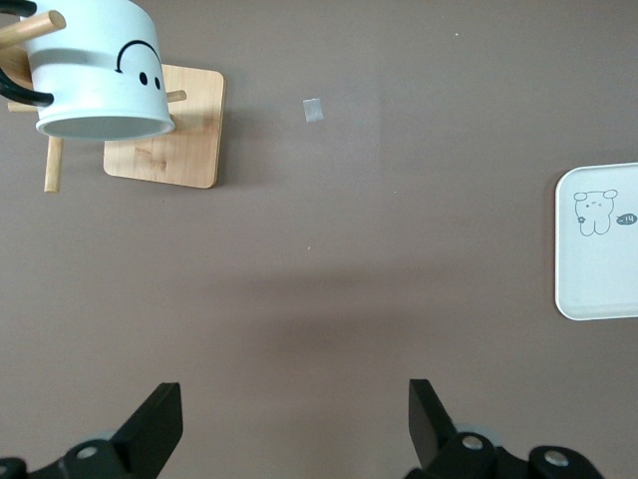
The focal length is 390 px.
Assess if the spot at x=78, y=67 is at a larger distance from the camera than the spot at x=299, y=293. nope
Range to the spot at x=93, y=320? around 23.3 in
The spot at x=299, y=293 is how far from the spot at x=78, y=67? around 15.4 in
